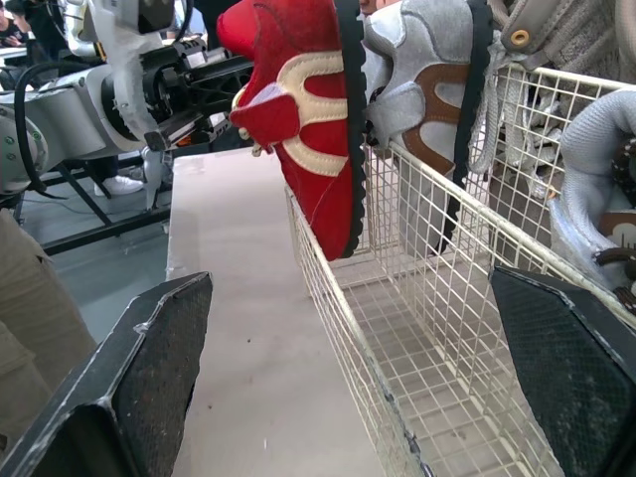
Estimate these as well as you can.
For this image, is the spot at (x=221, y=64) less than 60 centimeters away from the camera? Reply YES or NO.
YES
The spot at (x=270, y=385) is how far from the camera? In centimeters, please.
26.1
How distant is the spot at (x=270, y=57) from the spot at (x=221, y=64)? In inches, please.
3.1
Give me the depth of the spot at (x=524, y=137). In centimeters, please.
21.9
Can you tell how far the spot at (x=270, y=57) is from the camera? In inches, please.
7.1
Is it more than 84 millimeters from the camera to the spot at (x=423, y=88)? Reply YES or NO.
YES
